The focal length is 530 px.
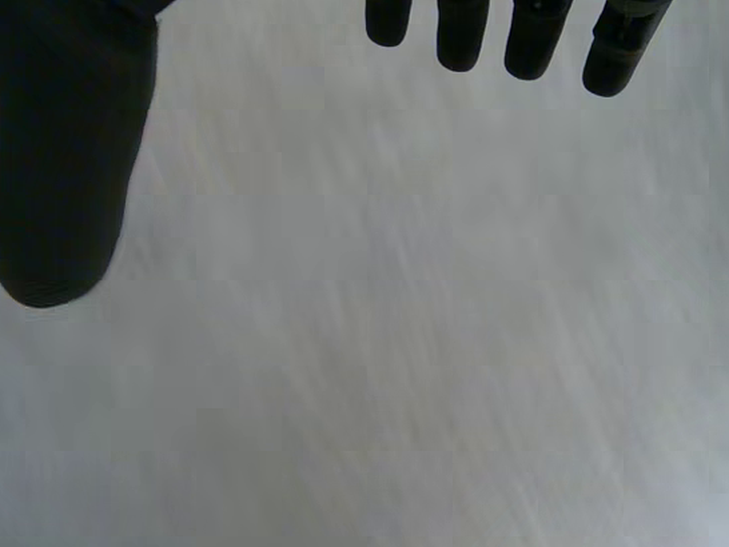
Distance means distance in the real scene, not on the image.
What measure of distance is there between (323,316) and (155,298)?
0.208m

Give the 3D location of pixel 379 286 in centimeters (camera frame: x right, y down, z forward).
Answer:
(2.1, 1.7, 70.5)

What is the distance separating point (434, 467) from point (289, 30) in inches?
26.05

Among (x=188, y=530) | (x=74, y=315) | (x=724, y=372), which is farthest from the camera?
(x=724, y=372)

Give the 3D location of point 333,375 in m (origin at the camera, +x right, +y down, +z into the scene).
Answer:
(-0.042, 0.138, 0.721)

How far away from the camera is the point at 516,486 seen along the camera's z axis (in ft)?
2.993

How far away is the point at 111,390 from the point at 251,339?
17.1 centimetres

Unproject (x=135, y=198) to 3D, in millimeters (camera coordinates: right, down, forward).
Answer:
(-249, -82, 567)

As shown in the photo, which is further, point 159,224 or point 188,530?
point 188,530

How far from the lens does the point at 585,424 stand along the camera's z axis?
3.017 feet

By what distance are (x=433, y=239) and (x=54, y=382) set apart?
49.0 centimetres

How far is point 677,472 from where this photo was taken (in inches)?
41.80

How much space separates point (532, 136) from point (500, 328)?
0.931 ft

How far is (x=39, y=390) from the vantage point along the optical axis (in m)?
0.592

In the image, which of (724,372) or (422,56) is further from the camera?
(724,372)

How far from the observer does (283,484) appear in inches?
29.44

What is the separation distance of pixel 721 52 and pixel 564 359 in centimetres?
52.7

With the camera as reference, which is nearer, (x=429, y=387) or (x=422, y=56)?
(x=422, y=56)

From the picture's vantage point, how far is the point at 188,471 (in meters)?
0.689

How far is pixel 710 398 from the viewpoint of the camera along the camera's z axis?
101.4cm

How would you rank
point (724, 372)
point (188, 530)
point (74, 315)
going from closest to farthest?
1. point (74, 315)
2. point (188, 530)
3. point (724, 372)

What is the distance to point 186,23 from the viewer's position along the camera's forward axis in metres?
0.532

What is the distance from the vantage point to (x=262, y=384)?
2.257ft
